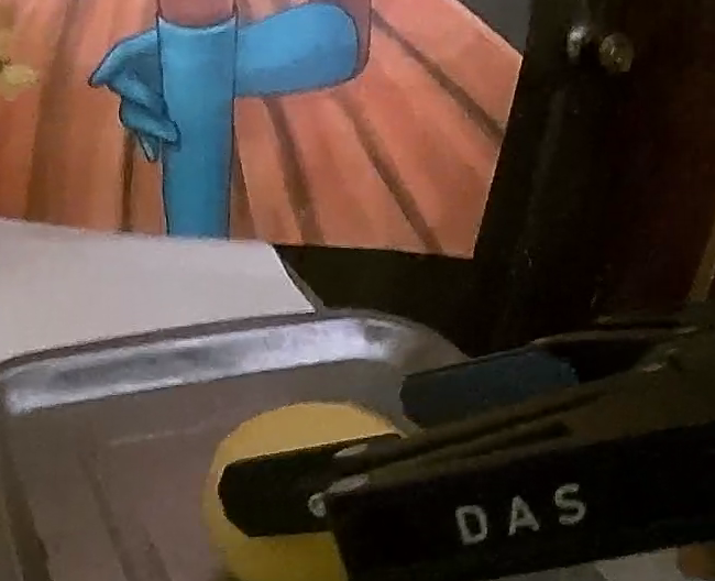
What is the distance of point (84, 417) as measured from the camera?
0.29 metres

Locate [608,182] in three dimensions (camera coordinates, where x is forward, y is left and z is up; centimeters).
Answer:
(91.5, -29.1, 13.6)

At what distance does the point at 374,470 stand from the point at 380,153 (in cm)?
73.0

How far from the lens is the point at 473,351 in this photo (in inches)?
39.61

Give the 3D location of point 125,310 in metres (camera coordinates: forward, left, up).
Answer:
(0.402, 0.116, -0.008)

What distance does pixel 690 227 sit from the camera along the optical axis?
0.81 meters

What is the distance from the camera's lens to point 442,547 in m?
0.13

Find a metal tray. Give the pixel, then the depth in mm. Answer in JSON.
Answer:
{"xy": [100, 384], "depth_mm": 308}

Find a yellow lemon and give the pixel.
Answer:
(287, 549)

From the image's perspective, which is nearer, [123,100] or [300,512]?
[300,512]

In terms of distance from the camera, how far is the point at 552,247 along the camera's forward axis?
96.0cm

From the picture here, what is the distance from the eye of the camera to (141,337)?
32.3 cm

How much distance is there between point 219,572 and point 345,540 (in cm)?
10.6

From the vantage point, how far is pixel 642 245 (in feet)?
2.85

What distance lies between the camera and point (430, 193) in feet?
2.94

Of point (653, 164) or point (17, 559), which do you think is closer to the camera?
point (17, 559)

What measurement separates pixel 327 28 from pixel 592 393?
2.275 ft

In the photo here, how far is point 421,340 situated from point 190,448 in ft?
0.40

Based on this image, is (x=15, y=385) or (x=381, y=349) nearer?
(x=15, y=385)
